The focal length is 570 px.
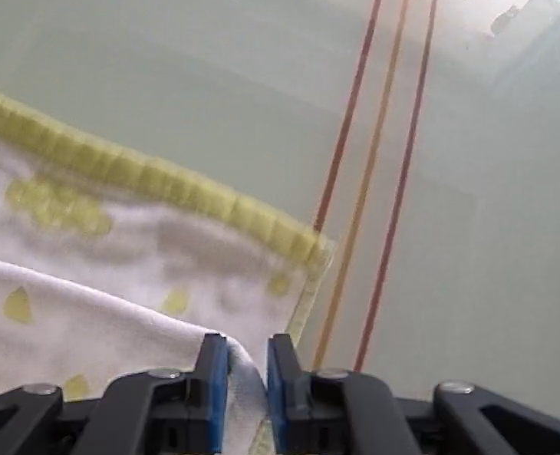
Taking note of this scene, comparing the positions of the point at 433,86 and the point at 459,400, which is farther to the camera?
the point at 433,86

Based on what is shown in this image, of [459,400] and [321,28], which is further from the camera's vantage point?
[321,28]

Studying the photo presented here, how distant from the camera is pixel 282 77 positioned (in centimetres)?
27.4

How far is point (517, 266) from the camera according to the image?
279 mm

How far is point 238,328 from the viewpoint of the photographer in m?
0.228

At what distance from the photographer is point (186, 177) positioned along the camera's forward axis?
239mm

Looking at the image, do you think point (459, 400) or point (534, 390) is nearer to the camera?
point (459, 400)

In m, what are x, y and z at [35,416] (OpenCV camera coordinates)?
(-0.036, 0.028, 0.075)

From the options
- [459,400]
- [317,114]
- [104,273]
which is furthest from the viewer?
[317,114]

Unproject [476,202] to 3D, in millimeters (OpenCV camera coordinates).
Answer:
(102, -13, 284)

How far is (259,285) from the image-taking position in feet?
0.774

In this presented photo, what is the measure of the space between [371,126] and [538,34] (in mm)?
174

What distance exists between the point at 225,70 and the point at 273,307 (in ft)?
0.377

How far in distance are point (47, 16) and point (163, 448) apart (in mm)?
232

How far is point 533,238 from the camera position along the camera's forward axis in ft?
0.946

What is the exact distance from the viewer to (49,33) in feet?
0.807

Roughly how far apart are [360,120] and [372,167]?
2.6cm

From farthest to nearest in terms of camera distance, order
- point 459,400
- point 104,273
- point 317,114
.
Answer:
point 317,114, point 104,273, point 459,400

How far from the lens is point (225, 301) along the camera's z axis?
230mm

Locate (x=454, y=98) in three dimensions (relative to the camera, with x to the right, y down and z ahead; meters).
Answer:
(0.098, -0.072, 0.303)

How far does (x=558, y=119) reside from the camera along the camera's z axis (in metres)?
0.327

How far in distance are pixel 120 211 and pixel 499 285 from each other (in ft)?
0.608

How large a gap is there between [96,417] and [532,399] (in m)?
0.243
